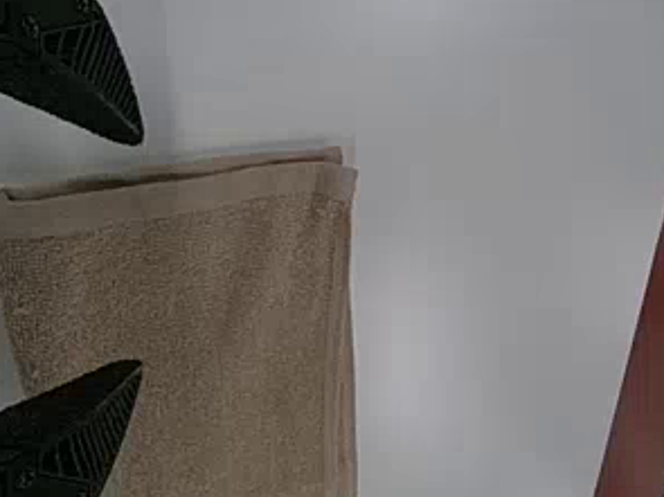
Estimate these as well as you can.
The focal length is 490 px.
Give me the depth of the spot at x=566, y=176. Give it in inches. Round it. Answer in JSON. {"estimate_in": 14}
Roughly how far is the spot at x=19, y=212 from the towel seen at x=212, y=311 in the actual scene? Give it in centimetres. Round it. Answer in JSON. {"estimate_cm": 10}
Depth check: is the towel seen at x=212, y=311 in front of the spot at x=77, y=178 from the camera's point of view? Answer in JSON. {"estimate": false}
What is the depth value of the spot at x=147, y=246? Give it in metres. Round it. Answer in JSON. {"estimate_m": 0.22}
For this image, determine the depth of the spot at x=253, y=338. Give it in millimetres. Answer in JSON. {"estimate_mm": 261}
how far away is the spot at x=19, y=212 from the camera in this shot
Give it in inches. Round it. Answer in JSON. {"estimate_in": 7}
